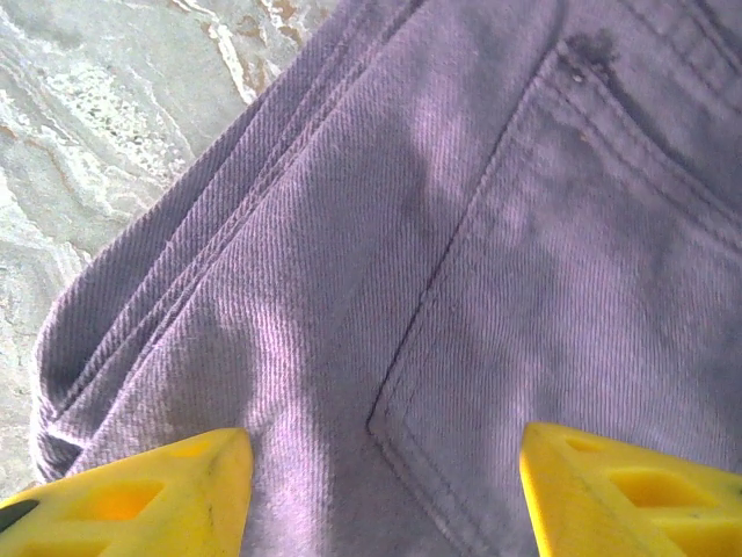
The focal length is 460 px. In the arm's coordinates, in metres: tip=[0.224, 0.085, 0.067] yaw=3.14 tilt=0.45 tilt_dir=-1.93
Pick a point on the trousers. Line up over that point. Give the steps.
Trousers: at (462, 232)
Spot straight below the gripper: (364, 407)
Offset right in the image ≈ 0.029 m
Offset up in the image ≈ 0.047 m
Image right, in the arm's axes = (cos(yaw), sin(yaw)) = (cos(3.14), sin(3.14)) = (-1.000, 0.002)
Image up, in the arm's axes = (-sin(yaw), cos(yaw)) = (-0.002, -1.000)
Move = offset right × image right + offset up × image up = 0.029 × (-1.000, 0.002) + 0.047 × (-0.002, -1.000) = (-0.029, -0.047) m
New position = tip + move = (0.224, 0.085) + (-0.029, -0.047) = (0.195, 0.038) m
Length of the move = √((-0.029)² + (-0.047)²) = 0.055 m
Lined up before moving (within 0.02 m)? 0.055 ≥ 0.02, so no
